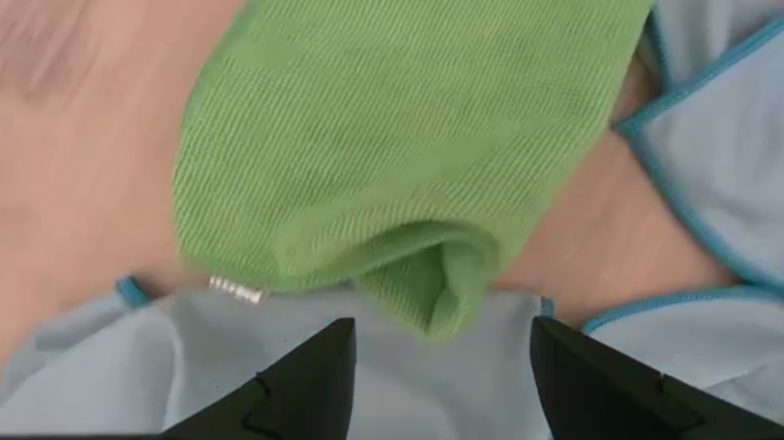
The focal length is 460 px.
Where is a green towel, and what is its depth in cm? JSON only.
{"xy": [395, 120], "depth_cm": 17.2}
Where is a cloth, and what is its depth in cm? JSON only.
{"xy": [120, 369], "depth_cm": 15.4}
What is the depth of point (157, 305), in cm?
15.8
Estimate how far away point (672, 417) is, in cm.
6.1
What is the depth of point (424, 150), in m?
0.170
